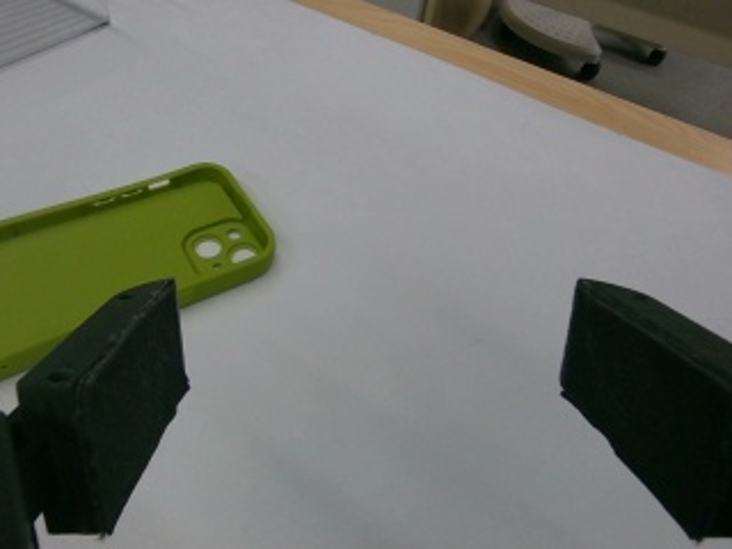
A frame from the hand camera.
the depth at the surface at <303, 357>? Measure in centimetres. Somewhere near 20.9 cm.
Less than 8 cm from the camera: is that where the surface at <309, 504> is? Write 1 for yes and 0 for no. 0
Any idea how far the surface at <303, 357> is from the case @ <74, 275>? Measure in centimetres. That's roughly 11.0 cm.
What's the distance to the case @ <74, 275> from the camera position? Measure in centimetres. It's roughly 21.3 cm from the lens.
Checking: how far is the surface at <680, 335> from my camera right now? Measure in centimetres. About 7.7 cm.
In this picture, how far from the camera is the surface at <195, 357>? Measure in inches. Maybe 7.9 in.
